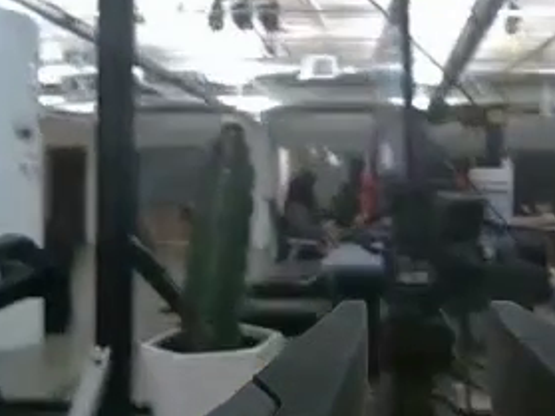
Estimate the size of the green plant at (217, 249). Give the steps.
Real span ≈ 23.2 cm
Edge pixels: (211, 350), (225, 124)
Span in the image = √((225 − 211)² + (350 − 124)²) = 226 px
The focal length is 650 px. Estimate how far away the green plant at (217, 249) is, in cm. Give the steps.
Depth = focal length × real span / span in the image = 650 × 23.2 / 226 = 66.7 cm
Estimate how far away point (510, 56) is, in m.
4.694
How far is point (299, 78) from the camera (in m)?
4.636
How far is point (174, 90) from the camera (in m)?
4.433
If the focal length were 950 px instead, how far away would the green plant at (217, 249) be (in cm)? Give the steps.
Depth = focal length × real span / span in the image = 950 × 23.2 / 226 = 97.5 cm
